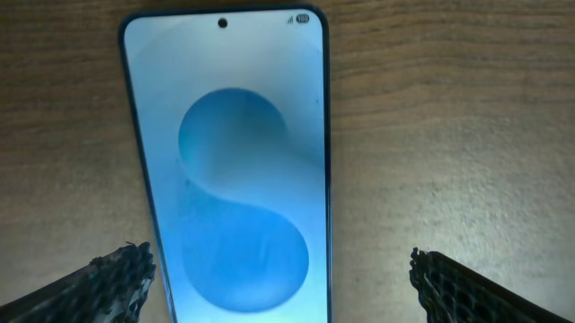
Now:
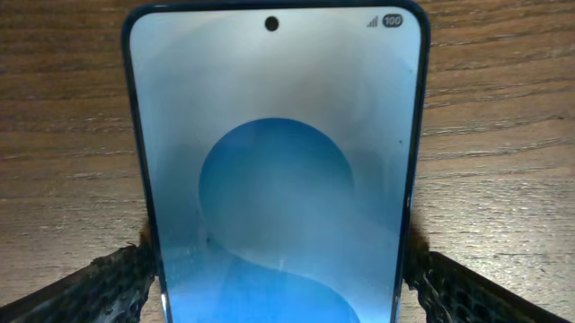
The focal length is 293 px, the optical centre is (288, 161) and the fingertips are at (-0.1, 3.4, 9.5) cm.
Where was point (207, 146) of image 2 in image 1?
[184, 111]
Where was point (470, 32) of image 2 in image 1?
[360, 26]
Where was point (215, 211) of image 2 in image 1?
[190, 159]
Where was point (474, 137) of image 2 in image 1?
[373, 99]
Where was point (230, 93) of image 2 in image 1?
[198, 72]
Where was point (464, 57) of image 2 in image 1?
[358, 43]
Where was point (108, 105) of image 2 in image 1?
[107, 87]
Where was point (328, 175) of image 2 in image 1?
[270, 128]
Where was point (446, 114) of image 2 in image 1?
[352, 83]
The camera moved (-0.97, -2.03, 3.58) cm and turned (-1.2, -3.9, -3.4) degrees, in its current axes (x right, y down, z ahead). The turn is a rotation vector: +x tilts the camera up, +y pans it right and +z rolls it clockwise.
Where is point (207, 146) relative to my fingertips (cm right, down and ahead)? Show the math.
In image 1: (184, 111)
Lens distortion: small
Without the rotation = (184, 111) rotated by (1.2, 3.9, 3.4) degrees = (209, 100)
Parallax in y = 100 - 146 = -46 px
Pixels from centre = 100 - 161 = -61 px
Depth = (focal length × move down - pixels from centre × move ahead) / parallax = (293 × (-2.03) - (-61) × 3.58) / (-46) = (-594.79 - (-218.38)) / (-46) = -376.41 / (-46) = 8.2 cm
Right of the camera = (x - centre x) × depth / focal length = (207 - 288) × 8.2 / 293 = -2.3 cm
Down from the camera = (y - centre y) × depth / focal length = (146 - 161) × 8.2 / 293 = -0.4 cm
From the fingertips = (right, down, depth) - fingertips = (-2.3, -0.4, 8.2) - (-0.1, 3.4, 9.5) = (-2.2, -3.8, -1.3) cm
Between the fingers? no
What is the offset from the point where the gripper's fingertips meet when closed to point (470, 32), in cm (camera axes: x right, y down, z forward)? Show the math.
In image 1: (360, 26)
Lens distortion: small
Without the rotation = (360, 26) rotated by (1.2, 3.9, 3.4) degrees = (391, 21)
Parallax in x = 391 - 470 = -79 px
Pixels from centre = 391 - 288 = 103 px
Depth = (focal length × move right - pixels from centre × move ahead) / parallax = (293 × (-0.97) - 103 × 3.58) / (-79) = (-284.21 - 368.74) / (-79) = -652.95 / (-79) = 8.3 cm
Right of the camera = (x - centre x) × depth / focal length = (470 - 288) × 8.3 / 293 = 5.2 cm
Down from the camera = (y - centre y) × depth / focal length = (32 - 161) × 8.3 / 293 = -3.7 cm
From the fingertips = (right, down, depth) - fingertips = (5.2, -3.7, 8.3) - (-0.1, 3.4, 9.5) = (5.3, -7.1, -1.2) cm
Between the fingers? no
